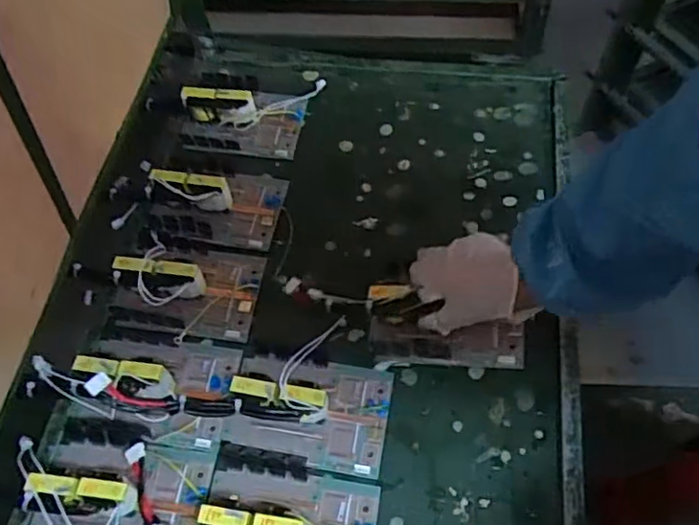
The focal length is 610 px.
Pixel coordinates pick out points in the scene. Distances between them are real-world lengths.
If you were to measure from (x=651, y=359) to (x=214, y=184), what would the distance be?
0.73m

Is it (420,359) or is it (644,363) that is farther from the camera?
(644,363)

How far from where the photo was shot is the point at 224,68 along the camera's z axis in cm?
92.1

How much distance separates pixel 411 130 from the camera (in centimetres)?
83.5

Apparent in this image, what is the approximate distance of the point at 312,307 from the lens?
70.3 cm

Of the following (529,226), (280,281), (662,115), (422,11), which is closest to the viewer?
(662,115)

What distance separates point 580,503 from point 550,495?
28 millimetres

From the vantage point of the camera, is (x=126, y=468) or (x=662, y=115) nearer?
(x=662, y=115)

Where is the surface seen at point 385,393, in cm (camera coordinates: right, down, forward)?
(3.8, 13.9, 64.8)

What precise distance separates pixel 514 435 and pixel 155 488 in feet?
1.20

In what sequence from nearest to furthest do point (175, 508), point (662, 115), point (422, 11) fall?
point (662, 115)
point (175, 508)
point (422, 11)

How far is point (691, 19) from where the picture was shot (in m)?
0.87

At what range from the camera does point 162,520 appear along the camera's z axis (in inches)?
23.48

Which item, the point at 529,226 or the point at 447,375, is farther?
the point at 447,375

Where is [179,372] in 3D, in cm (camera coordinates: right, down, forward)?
(-18.7, 12.0, 67.1)

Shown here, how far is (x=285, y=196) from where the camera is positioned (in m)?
0.79

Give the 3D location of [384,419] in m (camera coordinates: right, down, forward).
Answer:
(0.036, 0.162, 0.634)

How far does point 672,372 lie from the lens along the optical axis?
973mm

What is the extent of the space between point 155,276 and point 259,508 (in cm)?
26.9

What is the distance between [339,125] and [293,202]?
0.468ft

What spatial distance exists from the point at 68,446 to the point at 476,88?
0.68 metres

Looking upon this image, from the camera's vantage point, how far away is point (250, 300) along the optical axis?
713 millimetres

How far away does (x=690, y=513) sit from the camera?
2.802 feet
